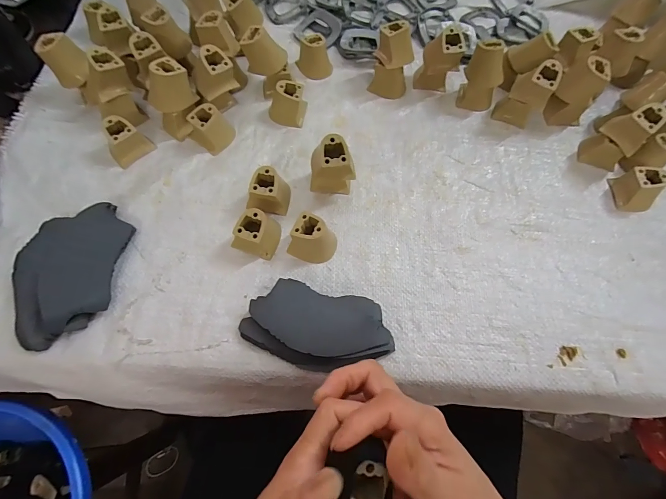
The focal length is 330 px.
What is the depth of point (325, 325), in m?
0.283
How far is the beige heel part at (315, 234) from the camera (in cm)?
32.5
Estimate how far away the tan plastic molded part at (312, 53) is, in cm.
42.6
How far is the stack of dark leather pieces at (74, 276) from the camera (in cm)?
30.5
